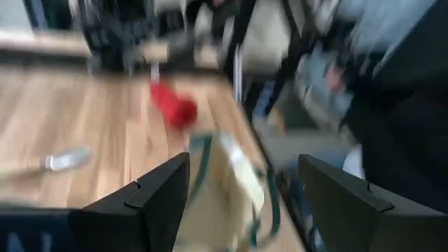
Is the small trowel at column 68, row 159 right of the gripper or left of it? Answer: left
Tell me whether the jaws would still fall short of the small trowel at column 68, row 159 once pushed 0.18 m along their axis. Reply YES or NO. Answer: YES
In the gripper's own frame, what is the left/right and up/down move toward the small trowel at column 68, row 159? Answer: left by 0.309 m / down by 0.148 m
